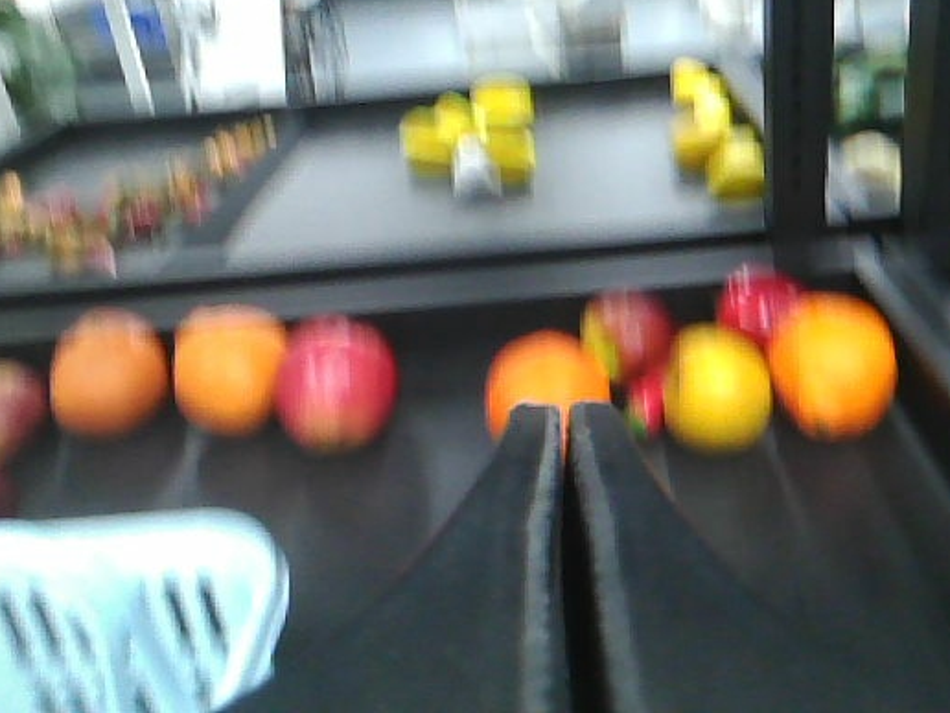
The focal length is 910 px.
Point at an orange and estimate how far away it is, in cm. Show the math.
Position in the image: (231, 345)
Edge pixels: (175, 355), (275, 380)
Apparent size = sqrt((275 - 175)^2 + (380 - 355)^2) = 103 px
Physical size ≈ 8.6 cm
Depth = focal length * physical size / apparent size = 910 * 8.6 / 103 = 76.0 cm
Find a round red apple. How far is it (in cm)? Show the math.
Position in the image: (337, 376)
Edge pixels: (280, 371), (394, 400)
Apparent size = sqrt((394 - 280)^2 + (400 - 371)^2) = 118 px
Physical size ≈ 9.2 cm
Depth = focal length * physical size / apparent size = 910 * 9.2 / 118 = 70.9 cm
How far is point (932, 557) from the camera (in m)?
0.579
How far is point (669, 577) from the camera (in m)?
0.077
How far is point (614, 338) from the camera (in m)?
0.745
